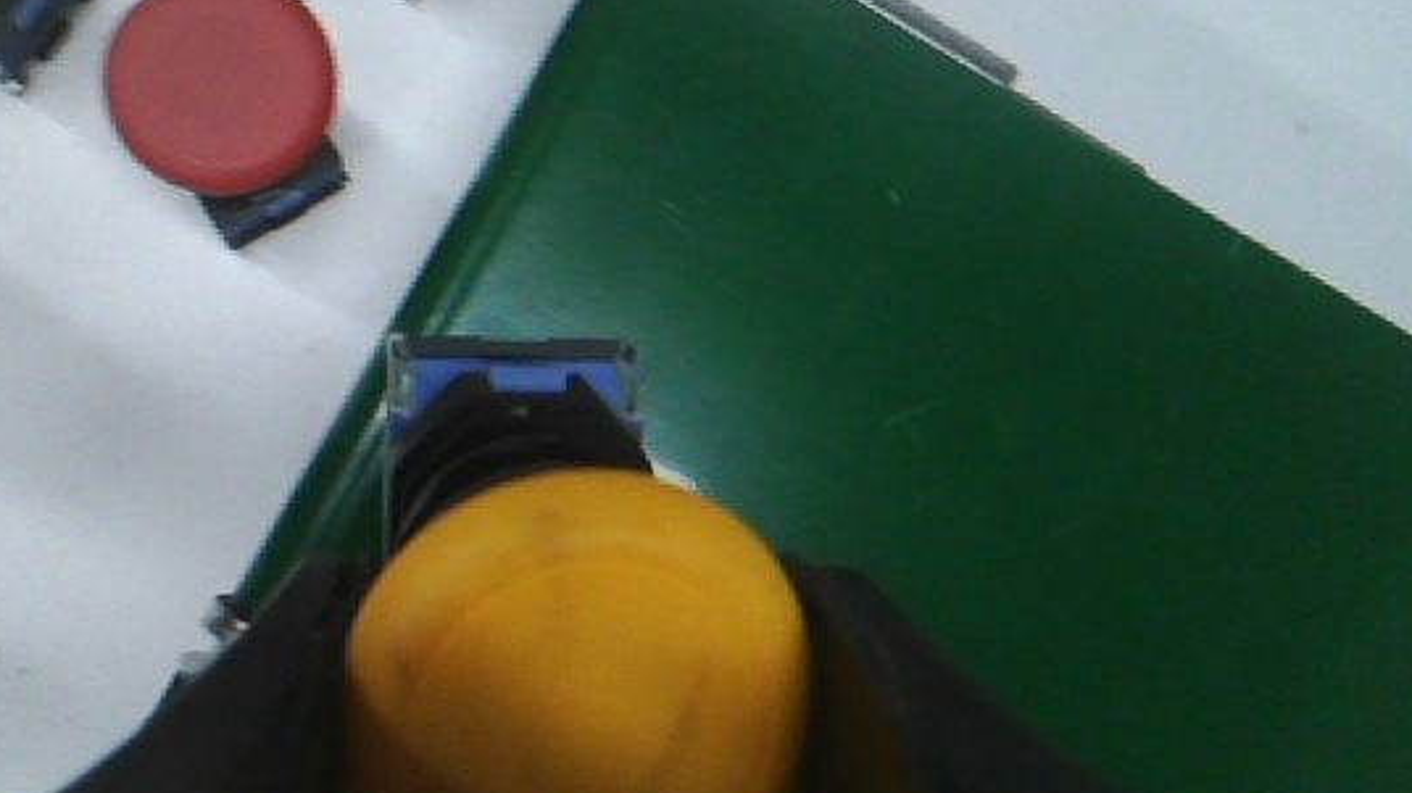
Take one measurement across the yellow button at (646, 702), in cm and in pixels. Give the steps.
Physical size ~ 3.7 cm
Opposite edges: (351, 702), (807, 702)
Apparent size = 807 - 351 = 456 px
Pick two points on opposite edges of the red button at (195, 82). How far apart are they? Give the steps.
Physical size ~ 3.8 cm
Opposite edges: (104, 82), (335, 82)
Apparent size = 335 - 104 = 231 px
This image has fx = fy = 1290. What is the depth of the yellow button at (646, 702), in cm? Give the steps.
Distance from the camera = focal length * physical size / apparent size = 1290 * 3.7 / 456 = 10.5 cm
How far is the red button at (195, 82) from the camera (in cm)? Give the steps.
Distance from the camera = focal length * physical size / apparent size = 1290 * 3.8 / 231 = 21.2 cm
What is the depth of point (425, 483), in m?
0.13
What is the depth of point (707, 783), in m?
0.10
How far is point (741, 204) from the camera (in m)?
0.24
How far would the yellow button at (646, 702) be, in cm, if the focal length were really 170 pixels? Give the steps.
Distance from the camera = focal length * physical size / apparent size = 170 * 3.7 / 456 = 1.4 cm
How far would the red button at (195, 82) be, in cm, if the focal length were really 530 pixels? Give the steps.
Distance from the camera = focal length * physical size / apparent size = 530 * 3.8 / 231 = 8.7 cm
